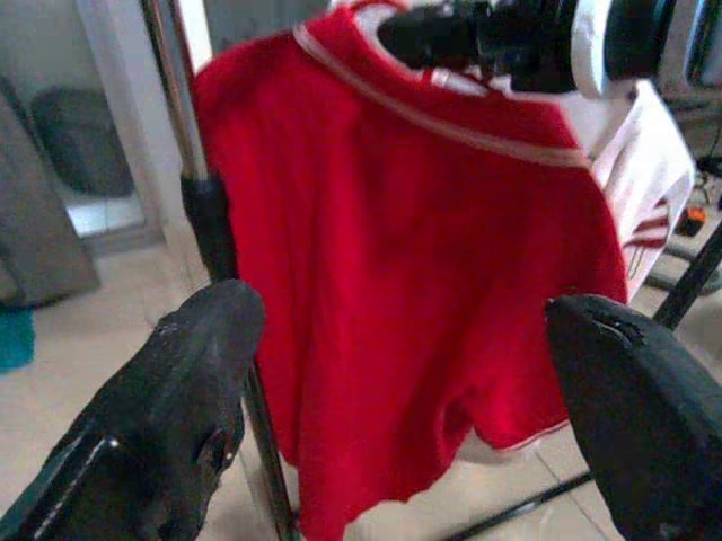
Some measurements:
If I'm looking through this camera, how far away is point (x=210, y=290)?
87 mm
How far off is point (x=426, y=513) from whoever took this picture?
837 mm
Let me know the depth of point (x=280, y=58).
338 mm
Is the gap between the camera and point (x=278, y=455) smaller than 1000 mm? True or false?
true
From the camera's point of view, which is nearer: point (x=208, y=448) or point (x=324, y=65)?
point (x=208, y=448)
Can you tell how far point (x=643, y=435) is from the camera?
68 mm
